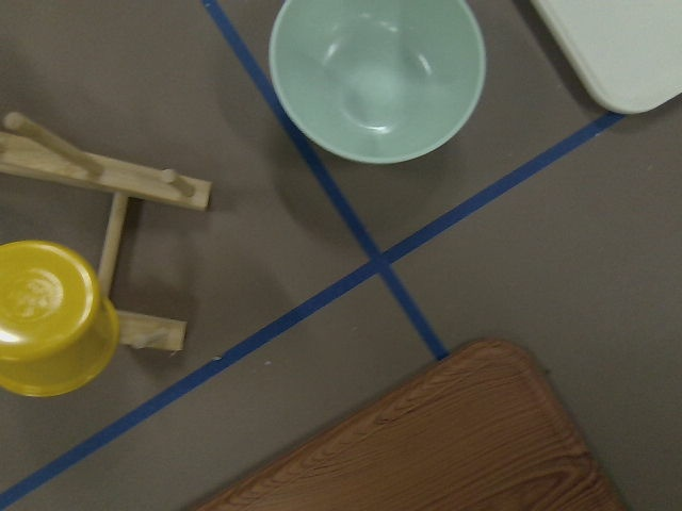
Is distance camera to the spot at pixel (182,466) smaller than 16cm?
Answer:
nope
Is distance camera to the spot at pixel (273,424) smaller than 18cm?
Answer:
nope
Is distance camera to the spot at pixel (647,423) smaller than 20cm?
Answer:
nope
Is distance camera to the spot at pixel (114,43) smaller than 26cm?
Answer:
nope
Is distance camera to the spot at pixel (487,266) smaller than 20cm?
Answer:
nope
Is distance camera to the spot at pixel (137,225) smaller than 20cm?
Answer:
nope
